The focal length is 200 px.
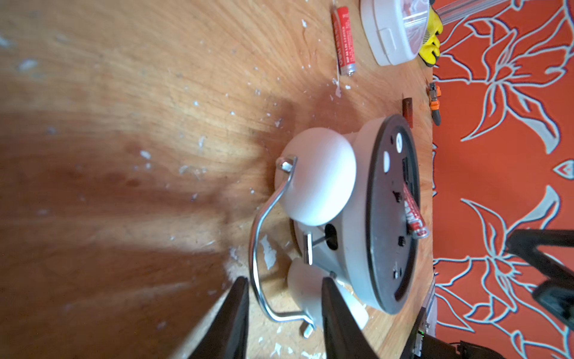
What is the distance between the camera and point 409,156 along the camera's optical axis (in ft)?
0.531

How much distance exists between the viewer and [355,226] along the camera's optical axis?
92 millimetres

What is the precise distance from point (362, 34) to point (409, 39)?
0.205 ft

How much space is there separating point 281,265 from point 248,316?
0.170 feet

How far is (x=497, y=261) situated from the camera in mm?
535

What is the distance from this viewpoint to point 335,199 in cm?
8.8

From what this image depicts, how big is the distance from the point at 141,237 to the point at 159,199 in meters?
0.014

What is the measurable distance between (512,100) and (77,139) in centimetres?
81.5

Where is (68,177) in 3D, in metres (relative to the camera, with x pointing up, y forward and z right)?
(-0.001, 0.060, -0.067)

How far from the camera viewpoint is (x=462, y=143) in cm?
59.0

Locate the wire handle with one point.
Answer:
[255, 233]

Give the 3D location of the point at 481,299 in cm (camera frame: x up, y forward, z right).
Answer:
(-32.4, 55.2, 52.4)

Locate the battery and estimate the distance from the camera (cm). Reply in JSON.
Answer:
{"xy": [413, 214], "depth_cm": 15.1}

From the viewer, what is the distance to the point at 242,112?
10.6 cm

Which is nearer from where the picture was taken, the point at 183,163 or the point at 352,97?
the point at 183,163

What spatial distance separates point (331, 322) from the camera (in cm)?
6.8

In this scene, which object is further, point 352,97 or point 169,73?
point 352,97

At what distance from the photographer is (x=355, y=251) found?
93 millimetres

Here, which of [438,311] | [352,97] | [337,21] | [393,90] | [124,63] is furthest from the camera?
[438,311]
